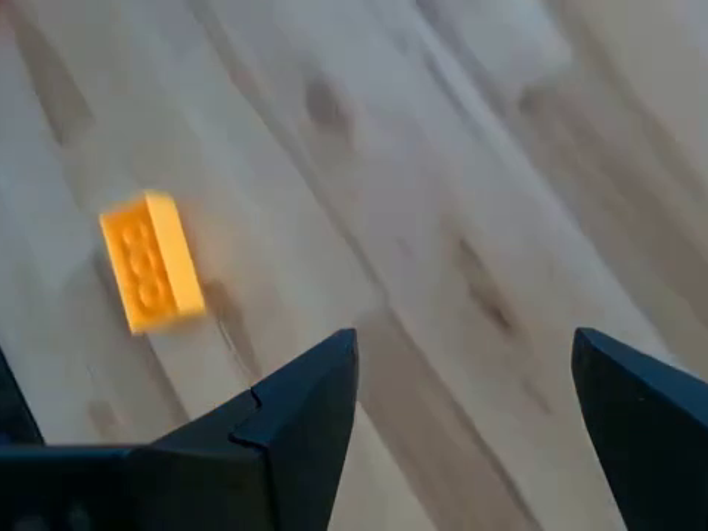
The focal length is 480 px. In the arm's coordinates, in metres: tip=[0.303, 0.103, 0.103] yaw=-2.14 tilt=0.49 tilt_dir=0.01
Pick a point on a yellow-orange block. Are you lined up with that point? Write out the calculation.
Yellow-orange block: pixel (148, 252)
Going straight down, the gripper lands at: (518, 319)
Gap right in the image ≈ -0.179 m
Gap up in the image ≈ 0.033 m
Image right, in the arm's axes = (cos(yaw), sin(yaw)) = (cos(-2.14), sin(-2.14)) = (-0.539, -0.842)
Image up, in the arm's axes = (-sin(yaw), cos(yaw)) = (0.842, -0.539)
Move = gap right · image right + gap up · image up = -0.179 · (-0.539, -0.842) + 0.033 · (0.842, -0.539) = (0.124, 0.133) m
Goal = tip + move = (0.303, 0.103) + (0.124, 0.133) = (0.427, 0.236) m
Distance to move = √(0.124² + 0.133²) = 0.182 m
Lined up (within 0.02 m)? 0.182 ≥ 0.02, so no
